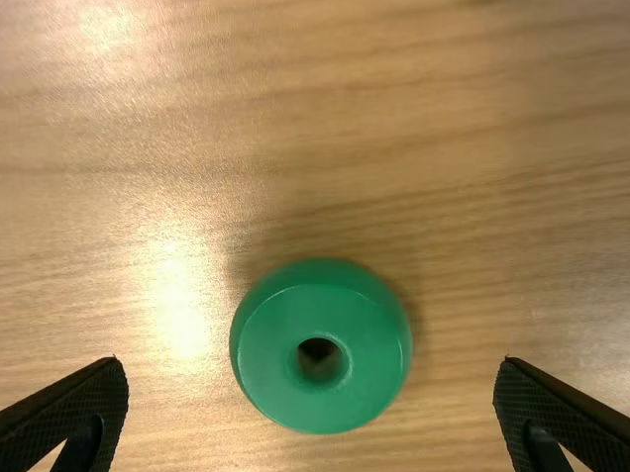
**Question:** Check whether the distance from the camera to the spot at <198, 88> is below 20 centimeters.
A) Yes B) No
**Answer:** A) Yes

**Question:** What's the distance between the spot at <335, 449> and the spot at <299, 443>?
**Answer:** 1.4 centimeters.

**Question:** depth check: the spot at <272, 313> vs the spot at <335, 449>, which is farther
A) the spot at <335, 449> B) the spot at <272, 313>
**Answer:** A) the spot at <335, 449>

